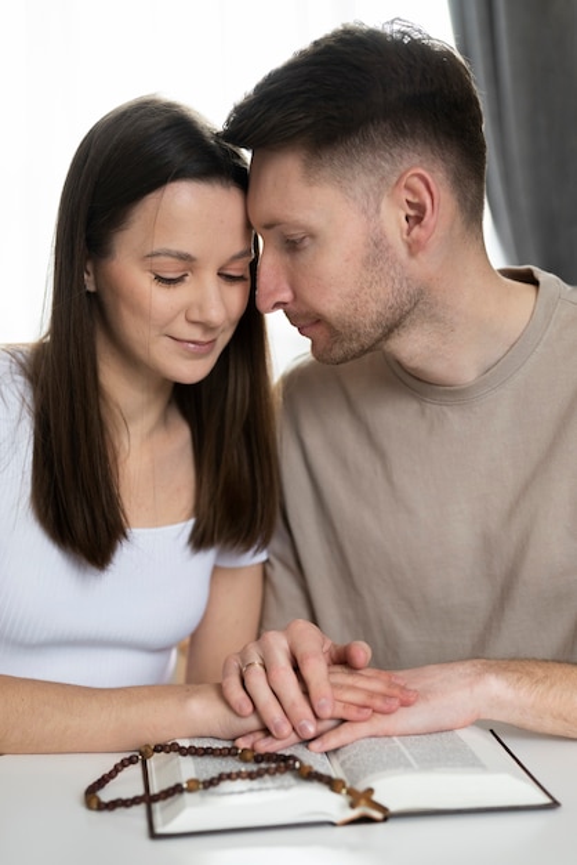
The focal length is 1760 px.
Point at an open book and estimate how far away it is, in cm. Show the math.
Location: (362, 768)
Edge pixels: (151, 806), (527, 773)
Span in pixels = sqrt((527 - 151)^2 + (806 - 773)^2) = 377 px
True span ≈ 27.0 cm
Depth = focal length * true span / span in pixels = 1760 * 27.0 / 377 = 126.0 cm
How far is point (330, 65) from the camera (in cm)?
160.6
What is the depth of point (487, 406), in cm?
167.4
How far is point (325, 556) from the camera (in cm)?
175.5
